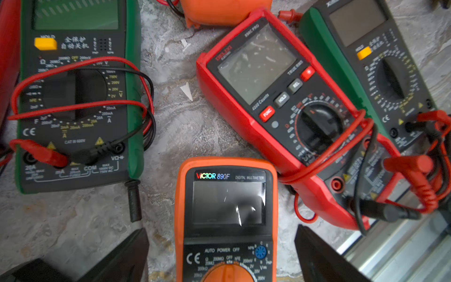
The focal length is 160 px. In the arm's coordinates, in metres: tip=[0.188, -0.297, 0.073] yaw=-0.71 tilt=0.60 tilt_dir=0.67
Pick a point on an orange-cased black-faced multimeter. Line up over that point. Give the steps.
Orange-cased black-faced multimeter: pixel (226, 192)
Where the gripper would land: (220, 228)
Error right in the image ≈ 0.004 m
Error up in the image ≈ 0.021 m
Image right, in the arm's axes = (cos(yaw), sin(yaw)) = (cos(-0.71), sin(-0.71)) = (0.758, -0.652)
Image up, in the arm's axes = (-sin(yaw), cos(yaw)) = (0.652, 0.758)
Move = error right × image right + error up × image up = 0.004 × (0.758, -0.652) + 0.021 × (0.652, 0.758) = (0.017, 0.013) m
New position = tip + move = (0.188, -0.297) + (0.017, 0.013) = (0.205, -0.284) m
Length of the move = √(0.017² + 0.013²) = 0.021 m
Lined up already (within 0.02 m)? 0.021 ≥ 0.02, so no
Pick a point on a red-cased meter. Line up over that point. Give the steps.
Red-cased meter: pixel (265, 83)
Where the gripper would land: (220, 228)
Error right in the image ≈ 0.036 m
Error up in the image ≈ 0.095 m
Image right, in the arm's axes = (cos(yaw), sin(yaw)) = (cos(-0.71), sin(-0.71)) = (0.758, -0.652)
Image up, in the arm's axes = (-sin(yaw), cos(yaw)) = (0.652, 0.758)
Move = error right × image right + error up × image up = 0.036 × (0.758, -0.652) + 0.095 × (0.652, 0.758) = (0.089, 0.049) m
New position = tip + move = (0.188, -0.297) + (0.089, 0.049) = (0.277, -0.248) m
Length of the move = √(0.089² + 0.049²) = 0.102 m
Lined up already (within 0.02 m)? 0.102 ≥ 0.02, so no
